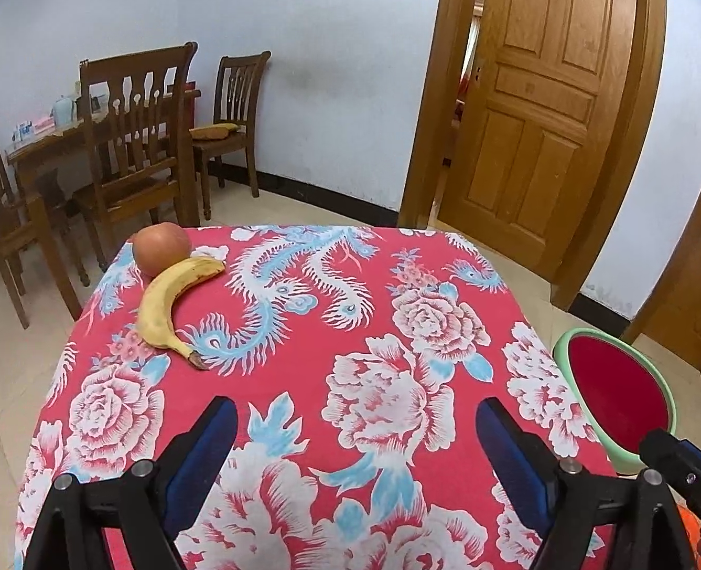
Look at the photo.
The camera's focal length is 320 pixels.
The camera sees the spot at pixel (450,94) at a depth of 126.7 cm.
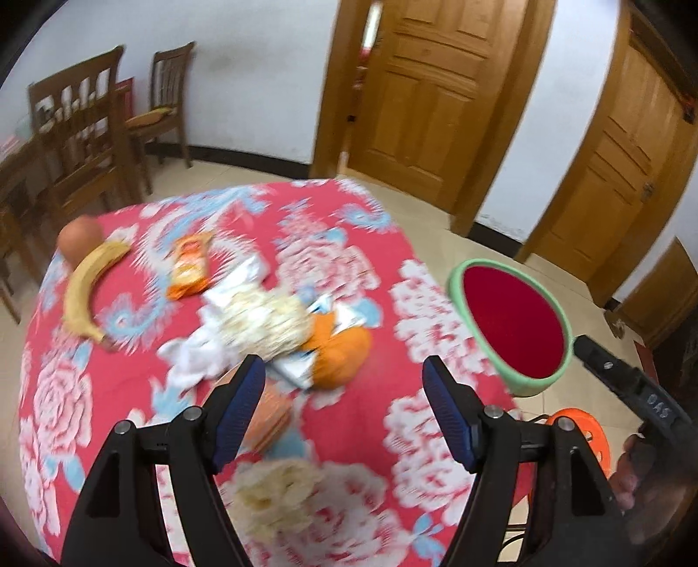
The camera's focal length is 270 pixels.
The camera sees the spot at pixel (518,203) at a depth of 120.1 cm.
